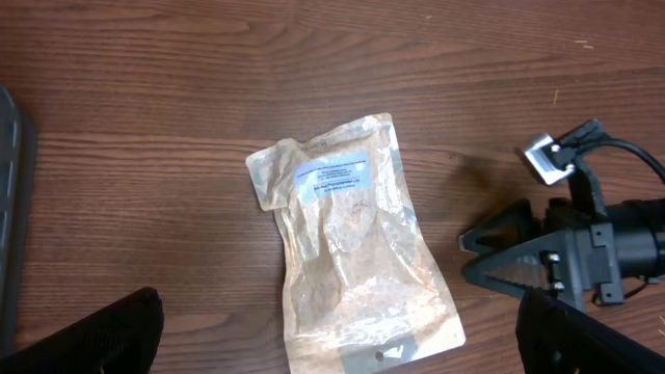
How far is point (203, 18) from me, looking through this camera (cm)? I'd estimate 33.3 cm.
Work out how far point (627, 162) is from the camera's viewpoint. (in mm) 412 mm, roughly.
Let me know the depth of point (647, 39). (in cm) 44.3 cm, roughly.
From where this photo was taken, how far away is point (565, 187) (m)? Point (565, 187) sits about 0.391 m away.
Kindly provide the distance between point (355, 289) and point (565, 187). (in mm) approx 284 mm
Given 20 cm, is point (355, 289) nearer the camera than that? no
